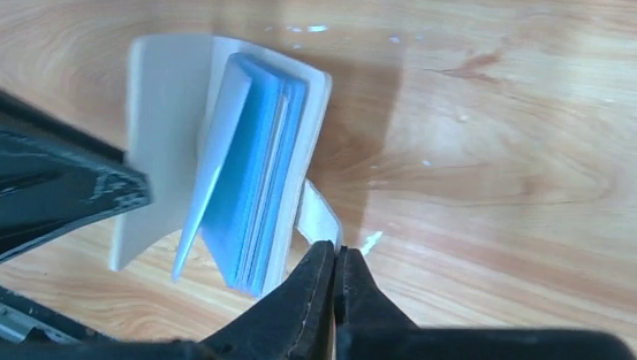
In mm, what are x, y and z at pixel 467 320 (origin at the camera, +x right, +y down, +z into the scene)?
(67, 63, 214)

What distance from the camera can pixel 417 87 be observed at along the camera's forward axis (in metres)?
0.21

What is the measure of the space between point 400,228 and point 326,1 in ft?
0.35

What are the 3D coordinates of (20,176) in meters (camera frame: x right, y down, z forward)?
(-0.104, -0.001, 0.180)

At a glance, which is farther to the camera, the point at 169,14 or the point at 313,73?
the point at 169,14

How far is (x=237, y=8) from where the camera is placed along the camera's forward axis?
248mm

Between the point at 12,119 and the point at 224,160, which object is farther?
the point at 224,160

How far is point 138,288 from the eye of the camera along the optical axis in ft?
1.04

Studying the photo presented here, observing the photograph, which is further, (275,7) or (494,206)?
(275,7)

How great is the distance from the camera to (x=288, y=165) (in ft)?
0.65

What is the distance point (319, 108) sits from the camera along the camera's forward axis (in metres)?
0.20

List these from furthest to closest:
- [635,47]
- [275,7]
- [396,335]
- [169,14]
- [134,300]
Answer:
[134,300], [169,14], [275,7], [635,47], [396,335]

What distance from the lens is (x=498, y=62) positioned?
0.19m

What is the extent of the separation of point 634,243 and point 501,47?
91 millimetres

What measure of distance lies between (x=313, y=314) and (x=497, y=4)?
0.501 ft

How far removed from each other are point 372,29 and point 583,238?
0.404ft

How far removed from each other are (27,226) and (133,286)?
0.14 m

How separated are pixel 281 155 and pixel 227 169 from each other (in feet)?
0.09

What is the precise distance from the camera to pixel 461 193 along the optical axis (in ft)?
0.68

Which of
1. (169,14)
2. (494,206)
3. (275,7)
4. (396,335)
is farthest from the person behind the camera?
(169,14)

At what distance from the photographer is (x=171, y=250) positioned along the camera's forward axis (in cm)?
29.7

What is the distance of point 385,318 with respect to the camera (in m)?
0.09

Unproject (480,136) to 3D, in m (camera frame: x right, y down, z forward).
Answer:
(0.067, -0.018, 0.200)
